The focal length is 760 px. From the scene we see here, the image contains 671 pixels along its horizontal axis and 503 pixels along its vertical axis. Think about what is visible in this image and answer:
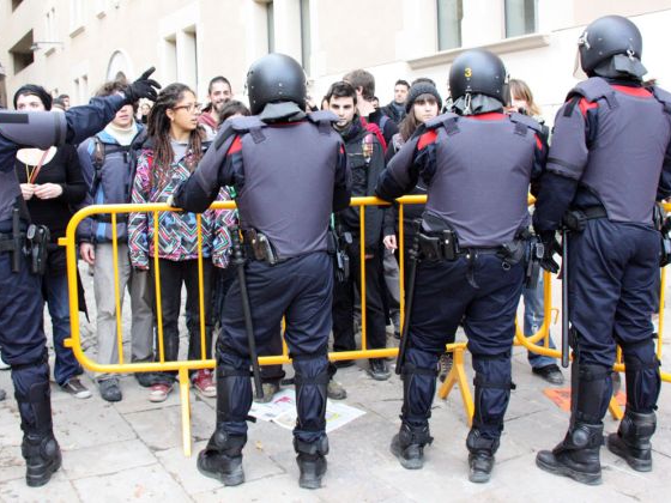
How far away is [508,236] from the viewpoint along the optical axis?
3628 millimetres

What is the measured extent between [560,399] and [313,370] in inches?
77.6

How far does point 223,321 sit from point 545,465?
5.76 ft

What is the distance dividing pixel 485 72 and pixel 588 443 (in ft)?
6.03

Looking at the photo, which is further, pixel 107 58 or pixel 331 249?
pixel 107 58

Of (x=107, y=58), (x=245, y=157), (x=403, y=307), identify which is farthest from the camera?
(x=107, y=58)

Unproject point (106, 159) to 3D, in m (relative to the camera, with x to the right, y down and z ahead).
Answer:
(-1.51, -0.60, 4.97)

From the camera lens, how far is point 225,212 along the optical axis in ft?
15.4

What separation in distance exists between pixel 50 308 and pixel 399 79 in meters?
6.85

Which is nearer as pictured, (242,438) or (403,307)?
(242,438)

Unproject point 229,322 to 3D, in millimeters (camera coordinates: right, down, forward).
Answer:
(-507, 340, 3634)

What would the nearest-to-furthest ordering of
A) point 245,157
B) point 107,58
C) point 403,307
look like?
point 245,157 → point 403,307 → point 107,58

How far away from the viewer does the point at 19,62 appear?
40999 millimetres

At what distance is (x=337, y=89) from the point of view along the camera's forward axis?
17.3 feet

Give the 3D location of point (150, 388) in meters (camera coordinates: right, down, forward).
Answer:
(-1.23, 0.91, 5.04)

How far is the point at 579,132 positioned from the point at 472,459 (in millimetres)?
1646

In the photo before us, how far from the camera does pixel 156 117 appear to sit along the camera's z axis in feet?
15.9

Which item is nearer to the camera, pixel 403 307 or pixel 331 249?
pixel 331 249

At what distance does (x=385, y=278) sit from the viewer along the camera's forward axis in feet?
18.5

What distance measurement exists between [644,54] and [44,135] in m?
6.70

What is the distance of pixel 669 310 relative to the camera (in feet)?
22.4

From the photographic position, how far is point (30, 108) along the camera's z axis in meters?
4.69

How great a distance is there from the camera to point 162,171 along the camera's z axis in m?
4.75
